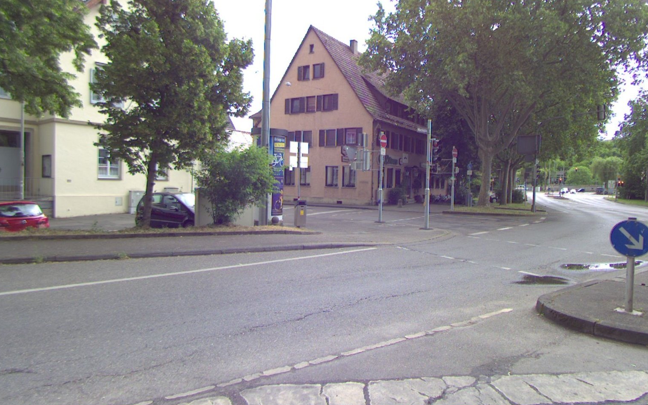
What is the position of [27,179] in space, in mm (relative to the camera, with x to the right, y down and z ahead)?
(-15187, -1130, 21562)

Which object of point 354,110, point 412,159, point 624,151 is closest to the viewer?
point 354,110

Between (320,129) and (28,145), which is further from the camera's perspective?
(320,129)

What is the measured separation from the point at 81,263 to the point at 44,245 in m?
1.55

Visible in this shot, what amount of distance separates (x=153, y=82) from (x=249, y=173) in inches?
127

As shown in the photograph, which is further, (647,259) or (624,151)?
(624,151)

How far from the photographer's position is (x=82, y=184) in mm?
21397

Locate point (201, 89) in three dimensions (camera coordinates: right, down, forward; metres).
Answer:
(-3.42, -3.04, 11.67)

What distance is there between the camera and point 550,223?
18.7m

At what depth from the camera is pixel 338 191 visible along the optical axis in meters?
33.9

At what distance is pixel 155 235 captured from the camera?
10.0m

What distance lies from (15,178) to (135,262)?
63.3 ft

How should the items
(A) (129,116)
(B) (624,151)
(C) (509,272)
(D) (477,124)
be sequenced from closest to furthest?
(C) (509,272) < (A) (129,116) < (D) (477,124) < (B) (624,151)

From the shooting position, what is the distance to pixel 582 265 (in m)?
8.61

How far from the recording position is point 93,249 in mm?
8072

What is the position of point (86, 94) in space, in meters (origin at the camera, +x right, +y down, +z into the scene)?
(-12.05, -5.25, 21.16)

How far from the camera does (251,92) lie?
11.6m

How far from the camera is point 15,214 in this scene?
12440 mm

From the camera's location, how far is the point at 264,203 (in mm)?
14786

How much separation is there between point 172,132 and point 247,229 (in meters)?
3.11

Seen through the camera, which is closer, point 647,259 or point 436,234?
point 647,259

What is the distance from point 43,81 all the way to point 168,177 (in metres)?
12.8

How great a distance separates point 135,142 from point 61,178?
13.6m
